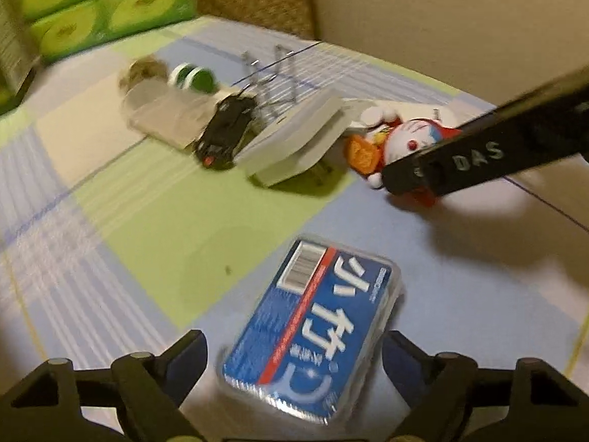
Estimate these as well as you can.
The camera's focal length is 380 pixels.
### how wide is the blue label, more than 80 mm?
No.

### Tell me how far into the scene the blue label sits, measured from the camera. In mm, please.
Approx. 138 mm.

